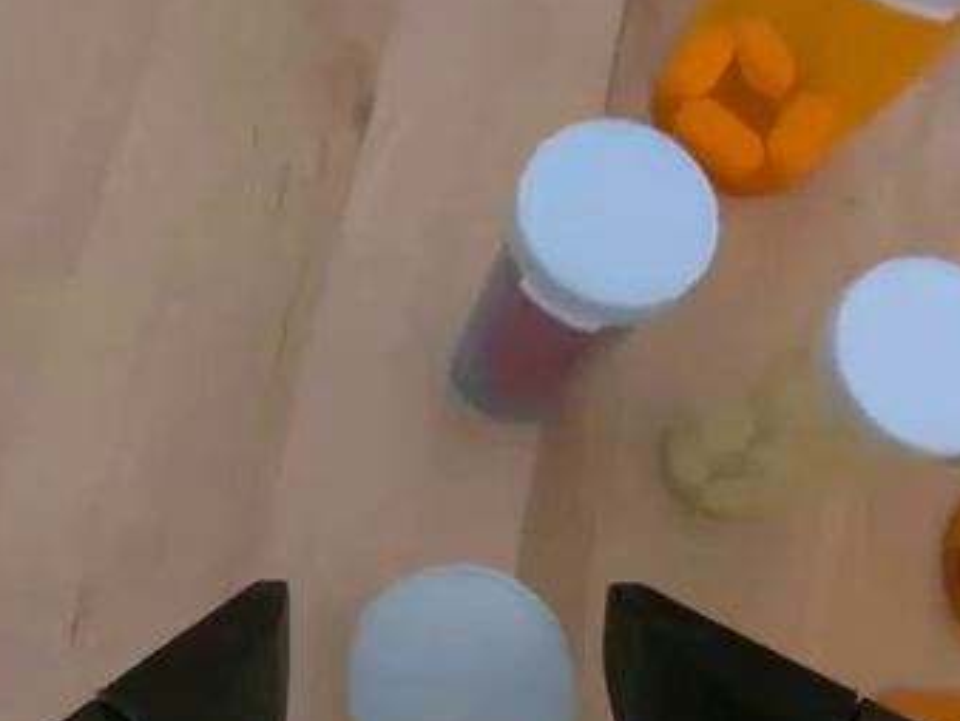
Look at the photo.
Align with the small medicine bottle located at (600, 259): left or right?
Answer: right
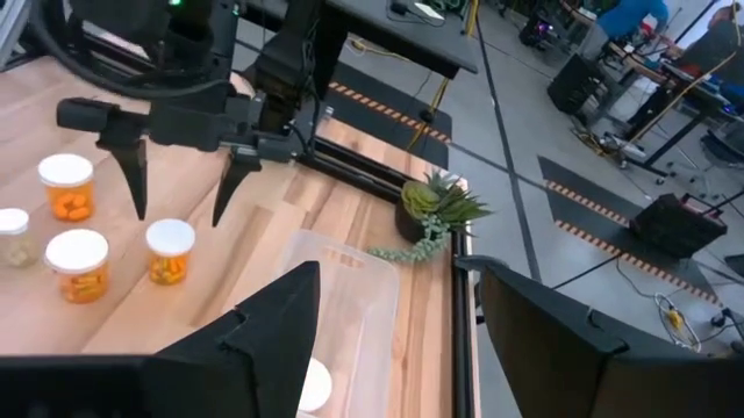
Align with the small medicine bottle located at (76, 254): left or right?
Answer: left
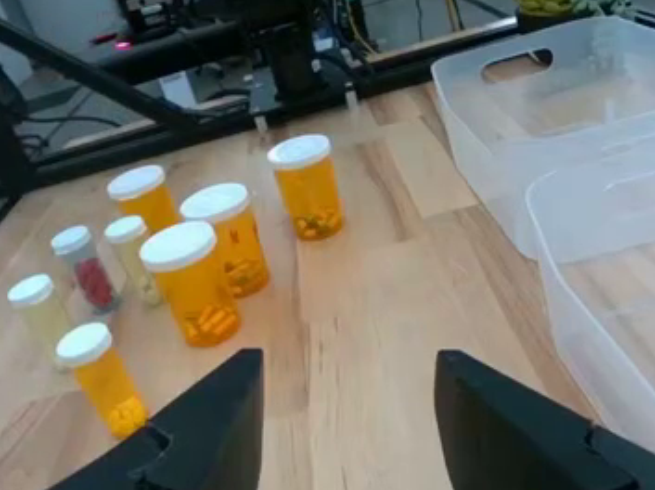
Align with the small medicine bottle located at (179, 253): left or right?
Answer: left
